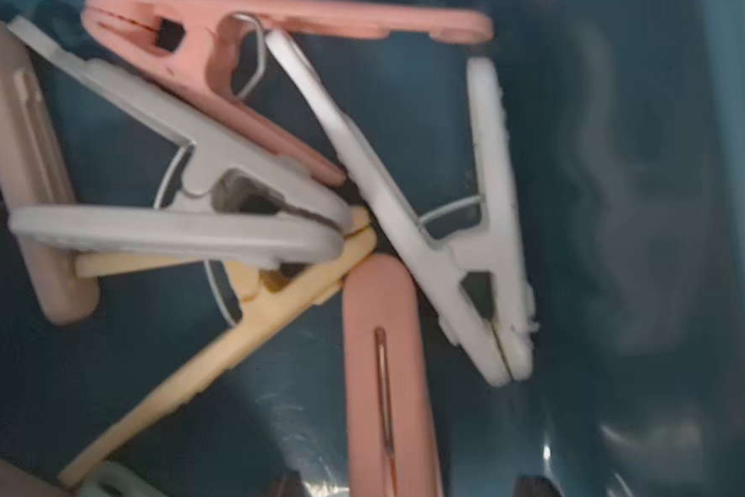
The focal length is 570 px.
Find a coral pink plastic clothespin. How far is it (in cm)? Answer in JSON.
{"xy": [394, 473], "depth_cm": 10.3}
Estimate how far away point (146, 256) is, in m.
0.11
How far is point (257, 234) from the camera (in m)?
0.10
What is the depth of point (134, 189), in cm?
12.2
